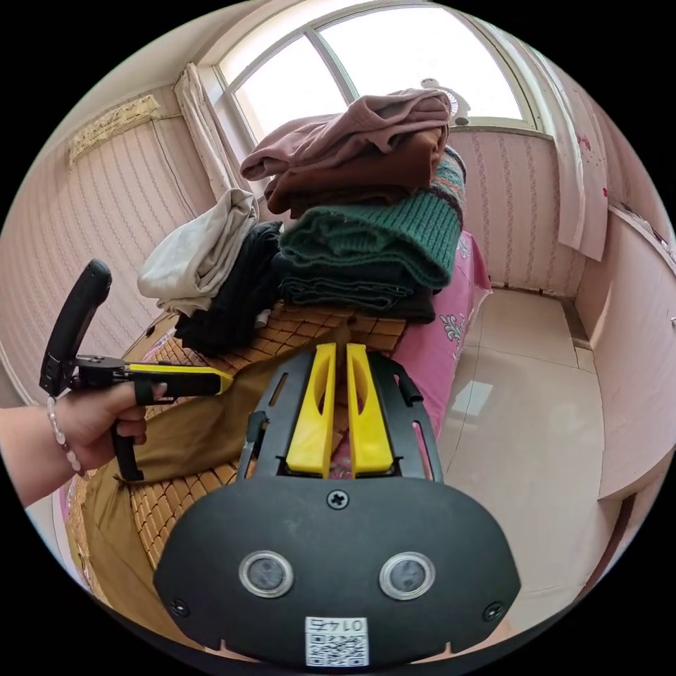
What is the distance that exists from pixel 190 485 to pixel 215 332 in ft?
1.221

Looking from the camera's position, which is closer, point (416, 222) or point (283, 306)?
point (416, 222)

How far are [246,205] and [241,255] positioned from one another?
0.154m

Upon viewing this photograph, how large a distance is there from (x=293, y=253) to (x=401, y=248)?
0.683 feet

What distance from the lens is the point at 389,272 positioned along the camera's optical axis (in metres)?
0.325

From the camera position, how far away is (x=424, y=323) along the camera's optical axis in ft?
1.153

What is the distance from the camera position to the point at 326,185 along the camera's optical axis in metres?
0.309

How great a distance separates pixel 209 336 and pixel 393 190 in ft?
1.821

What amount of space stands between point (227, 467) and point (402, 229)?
1.572ft

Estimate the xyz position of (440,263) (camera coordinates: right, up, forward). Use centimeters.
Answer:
(16.4, 13.1, 27.9)

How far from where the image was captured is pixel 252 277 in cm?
49.1

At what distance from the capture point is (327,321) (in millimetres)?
440

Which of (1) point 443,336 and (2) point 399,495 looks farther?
(1) point 443,336

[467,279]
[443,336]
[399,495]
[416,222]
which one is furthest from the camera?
[467,279]

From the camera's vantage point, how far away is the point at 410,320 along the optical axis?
361 millimetres

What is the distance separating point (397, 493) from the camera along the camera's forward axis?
0.143 feet

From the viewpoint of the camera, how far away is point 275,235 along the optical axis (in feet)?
1.741

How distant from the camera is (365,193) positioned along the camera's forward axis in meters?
0.297

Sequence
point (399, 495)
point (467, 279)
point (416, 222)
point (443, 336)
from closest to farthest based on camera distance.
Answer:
1. point (399, 495)
2. point (416, 222)
3. point (443, 336)
4. point (467, 279)

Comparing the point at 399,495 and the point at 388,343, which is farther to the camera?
the point at 388,343

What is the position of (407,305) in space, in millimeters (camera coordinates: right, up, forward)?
(126, 72, 346)

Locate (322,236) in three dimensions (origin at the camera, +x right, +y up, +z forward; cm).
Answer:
(-3.2, 20.7, 34.8)

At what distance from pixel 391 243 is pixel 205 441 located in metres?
0.489
